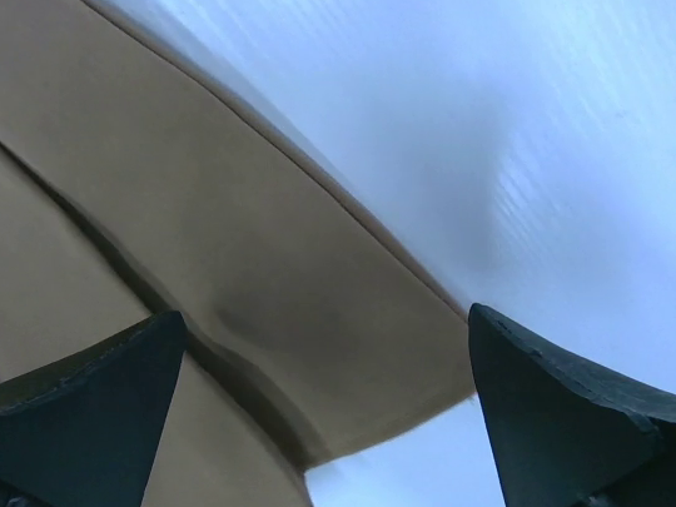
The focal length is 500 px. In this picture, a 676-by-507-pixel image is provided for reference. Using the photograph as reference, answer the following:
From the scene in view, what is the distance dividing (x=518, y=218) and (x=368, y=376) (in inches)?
3.06

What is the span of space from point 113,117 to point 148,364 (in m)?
0.08

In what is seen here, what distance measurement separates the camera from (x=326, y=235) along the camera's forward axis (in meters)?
0.17

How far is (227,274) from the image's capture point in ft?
0.57

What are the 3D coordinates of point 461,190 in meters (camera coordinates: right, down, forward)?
(0.039, -0.020, 0.158)

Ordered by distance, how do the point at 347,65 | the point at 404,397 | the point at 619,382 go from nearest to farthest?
the point at 619,382, the point at 347,65, the point at 404,397

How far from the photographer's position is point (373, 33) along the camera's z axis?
5.61 inches

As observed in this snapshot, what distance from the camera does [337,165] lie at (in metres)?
0.16

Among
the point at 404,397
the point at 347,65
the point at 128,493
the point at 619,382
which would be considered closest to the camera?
the point at 619,382

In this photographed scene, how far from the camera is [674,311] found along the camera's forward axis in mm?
168

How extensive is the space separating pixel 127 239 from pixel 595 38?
0.16 metres

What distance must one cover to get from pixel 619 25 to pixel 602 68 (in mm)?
11

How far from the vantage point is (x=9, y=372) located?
0.631 feet

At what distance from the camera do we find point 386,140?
0.506ft

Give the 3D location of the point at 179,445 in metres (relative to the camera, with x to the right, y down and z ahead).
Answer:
(-0.062, 0.075, 0.193)

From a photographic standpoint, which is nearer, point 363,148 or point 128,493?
point 128,493

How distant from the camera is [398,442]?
0.20 metres

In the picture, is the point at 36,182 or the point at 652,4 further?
the point at 36,182

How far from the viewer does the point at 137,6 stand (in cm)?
14.5

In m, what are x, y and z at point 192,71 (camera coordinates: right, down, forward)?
(-0.045, -0.055, 0.151)

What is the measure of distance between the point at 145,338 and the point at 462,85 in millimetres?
112

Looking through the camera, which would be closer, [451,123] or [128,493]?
[128,493]

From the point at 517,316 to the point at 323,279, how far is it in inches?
2.73
